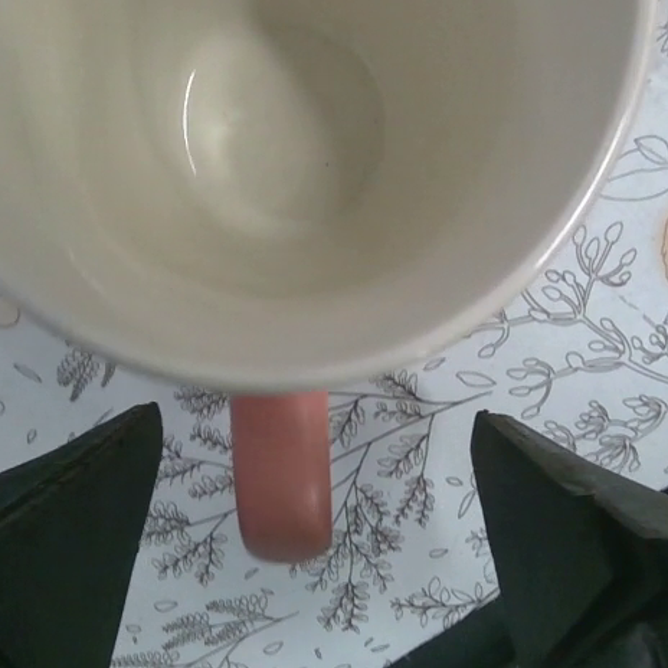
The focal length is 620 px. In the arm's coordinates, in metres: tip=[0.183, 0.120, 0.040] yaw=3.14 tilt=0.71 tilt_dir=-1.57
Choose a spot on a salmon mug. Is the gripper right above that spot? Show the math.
Salmon mug: pixel (261, 183)
Where the gripper would land: (316, 429)
Gap right in the picture ≈ -0.014 m
Gap up in the picture ≈ 0.060 m
Picture right, in the arm's axes = (cos(yaw), sin(yaw)) = (cos(3.14), sin(3.14)) = (-1.000, 0.002)
Picture up, in the arm's axes = (-sin(yaw), cos(yaw)) = (-0.002, -1.000)
Move = gap right × picture right + gap up × picture up = -0.014 × (-1.000, 0.002) + 0.060 × (-0.002, -1.000) = (0.014, -0.060) m
Goal = tip + move = (0.183, 0.120) + (0.014, -0.060) = (0.197, 0.060) m
Length of the move = √(0.014² + (-0.060)²) = 0.062 m
Lined up (within 0.02 m)? 0.062 ≥ 0.02, so no
